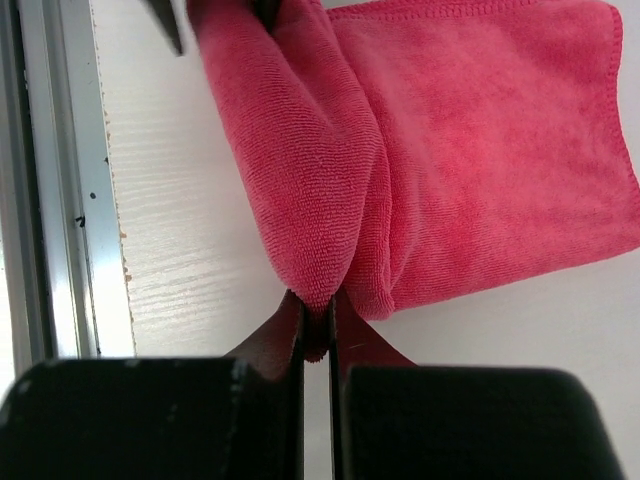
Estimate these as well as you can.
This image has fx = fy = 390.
> Let me know the depth of the cloth @ 480,149. Answer in a sentence.
The depth is 20.0 centimeters.
> Of the two, the surface at 278,71 and the surface at 198,293, which one is farther back? Answer in a sentence.
The surface at 198,293 is the more distant one.
> 30 centimeters — is the surface at 75,197 closer than that to the camera?
yes
> Of the two, the surface at 167,338 and the surface at 594,297, which is closest to the camera? Tell me briefly.
Going with the surface at 167,338.
> Is the surface at 390,352 nearer to the camera than the surface at 616,251, or the other way round? Answer in a sentence.
The surface at 390,352 is closer to the camera.
